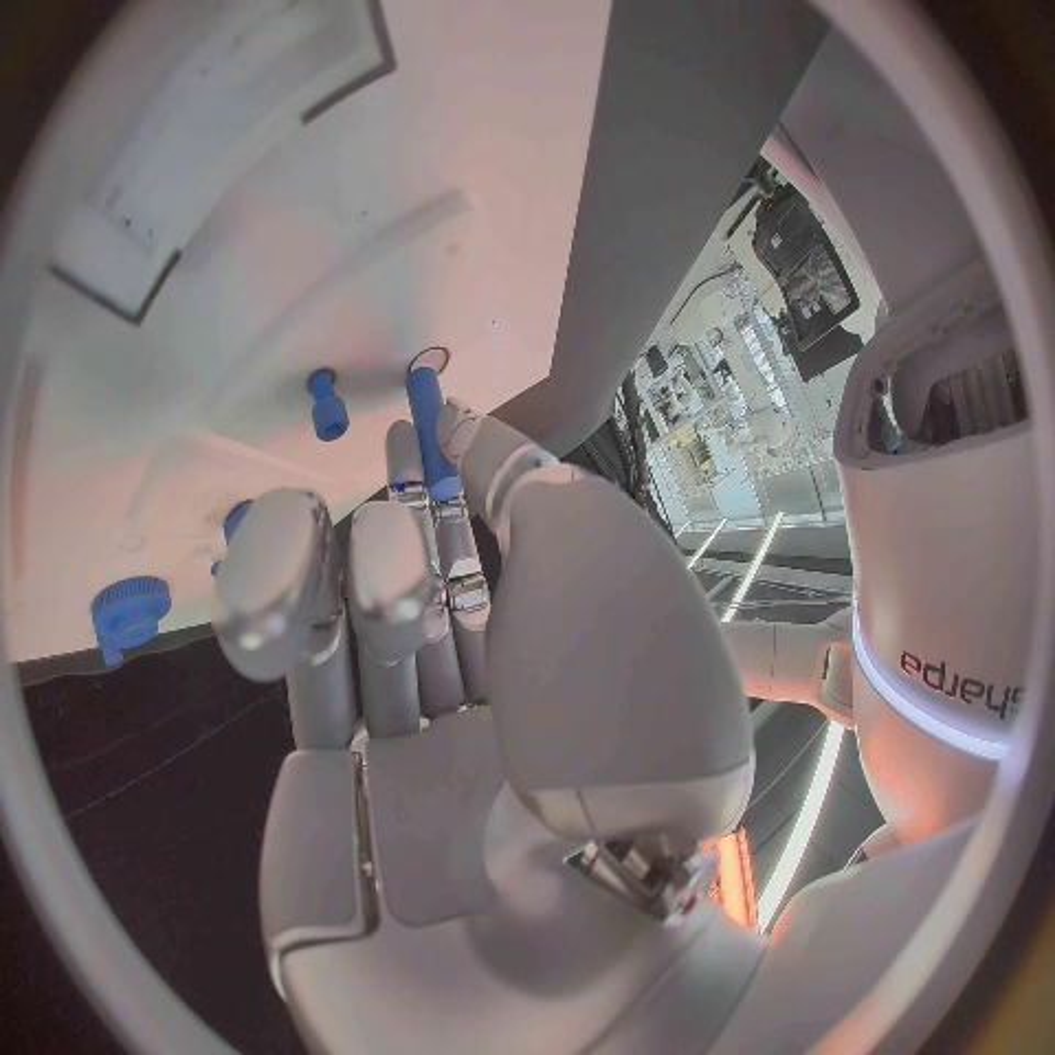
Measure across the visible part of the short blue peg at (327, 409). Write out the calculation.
Physical size ≈ 2.4 cm
Endpoints: (317, 369), (335, 440)
Size in pixels = √((335 - 317)² + (440 - 369)²) = 73 px
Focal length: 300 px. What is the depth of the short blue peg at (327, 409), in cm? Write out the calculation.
Depth = focal length · physical size / size in pixels = 300 · 2.4 / 73 = 9.9 cm
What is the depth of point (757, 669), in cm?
30.7
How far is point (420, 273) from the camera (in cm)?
8.9
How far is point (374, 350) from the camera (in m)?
0.105
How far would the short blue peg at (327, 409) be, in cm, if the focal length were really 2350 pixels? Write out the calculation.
Depth = focal length · physical size / size in pixels = 2350 · 2.4 / 73 = 77.3 cm
